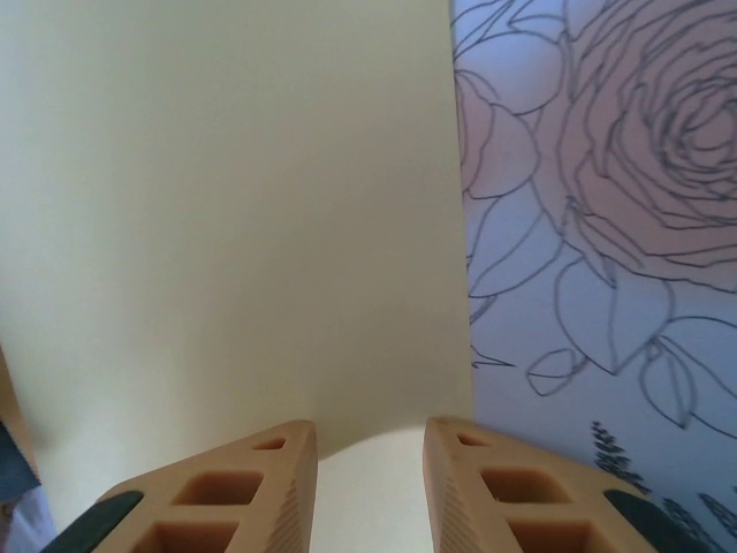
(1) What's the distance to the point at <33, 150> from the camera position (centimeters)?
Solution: Estimated at 13.9 cm.
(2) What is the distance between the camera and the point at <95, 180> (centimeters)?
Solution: Looks like 13.0 cm.
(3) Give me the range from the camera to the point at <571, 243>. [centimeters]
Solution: Somewhere near 6.6 cm.
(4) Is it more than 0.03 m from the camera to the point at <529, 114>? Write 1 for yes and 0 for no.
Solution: 1
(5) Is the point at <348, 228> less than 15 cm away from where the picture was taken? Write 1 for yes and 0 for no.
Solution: 1
